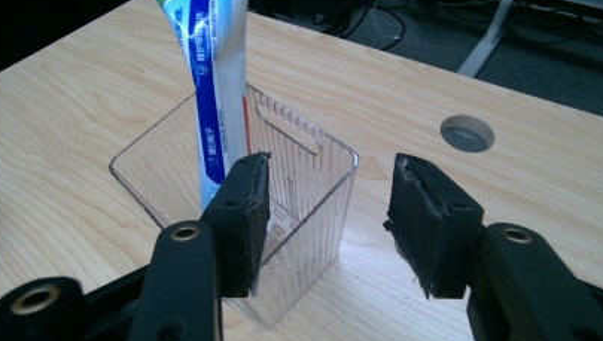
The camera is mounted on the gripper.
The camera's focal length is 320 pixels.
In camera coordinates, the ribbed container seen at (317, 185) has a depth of 204mm.
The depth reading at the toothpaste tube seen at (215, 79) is 155mm.
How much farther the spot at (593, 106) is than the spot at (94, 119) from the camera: 826mm.
